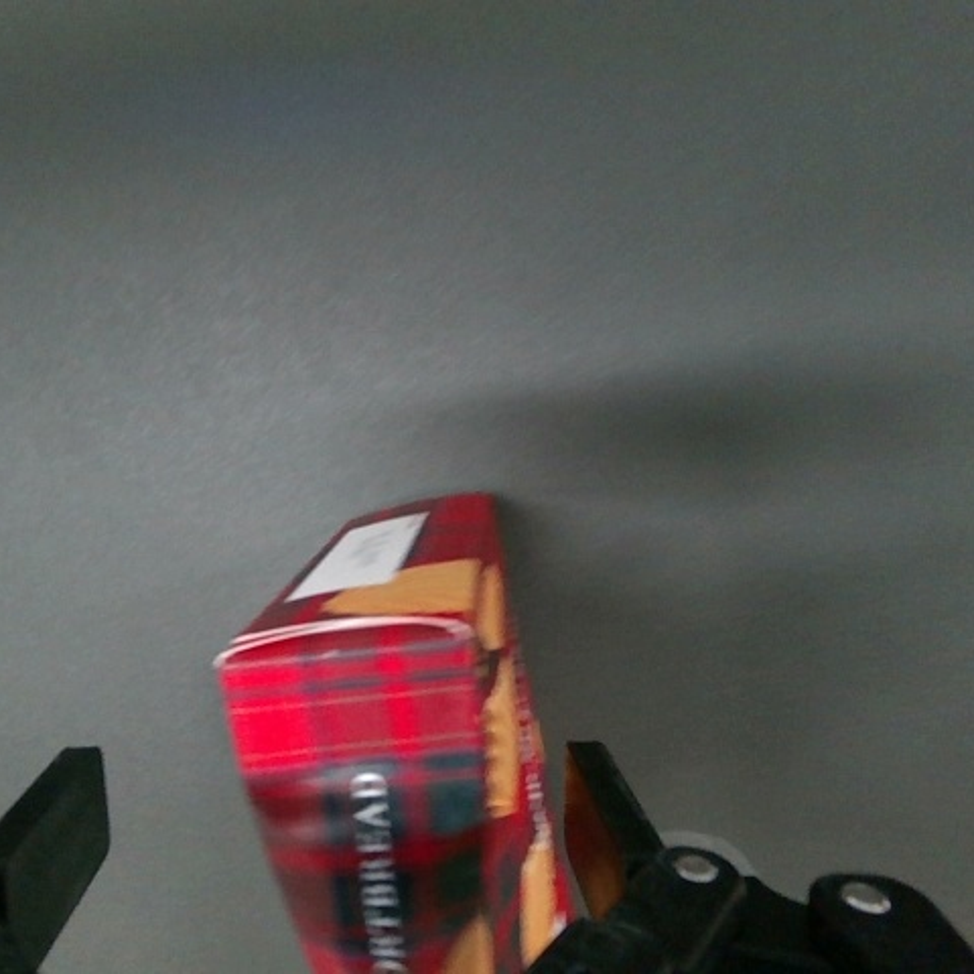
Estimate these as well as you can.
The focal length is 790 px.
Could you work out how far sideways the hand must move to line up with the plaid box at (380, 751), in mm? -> 11 to the right
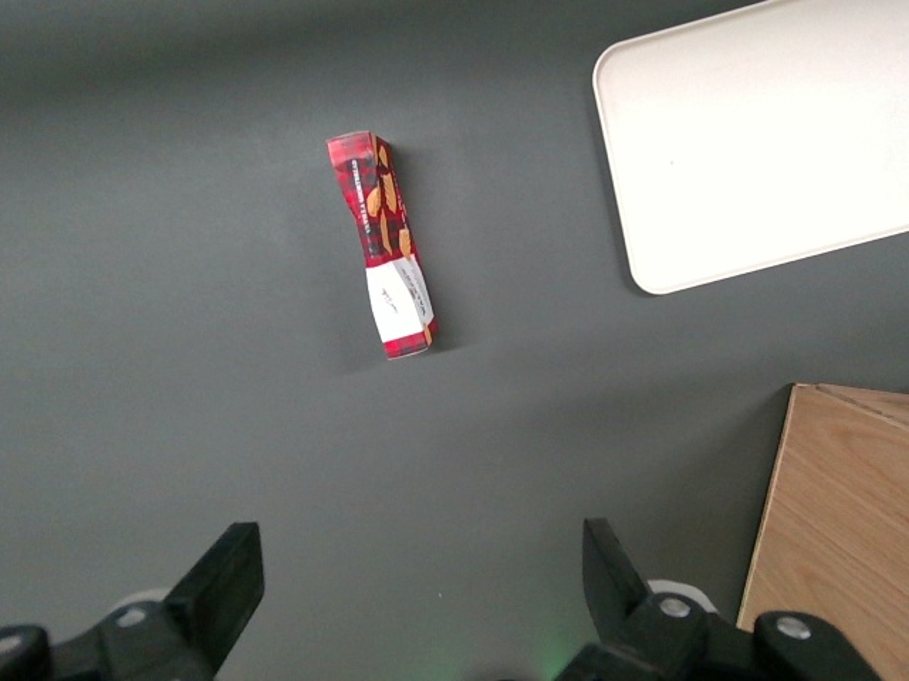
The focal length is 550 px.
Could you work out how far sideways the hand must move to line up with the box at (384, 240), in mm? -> 56 to the left
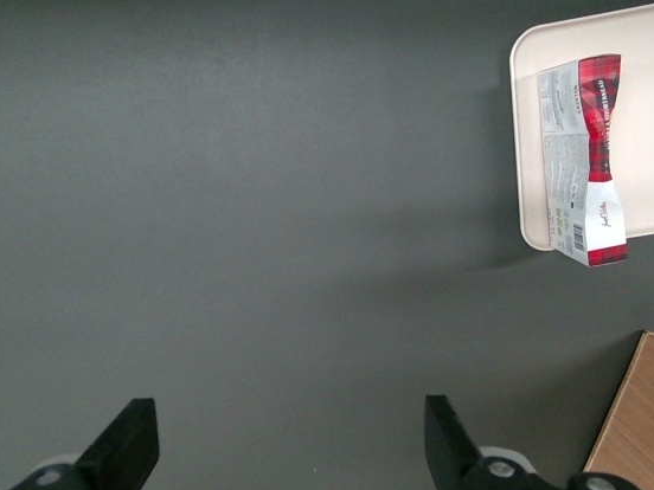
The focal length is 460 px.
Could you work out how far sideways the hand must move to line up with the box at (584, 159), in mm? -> 286 to the right
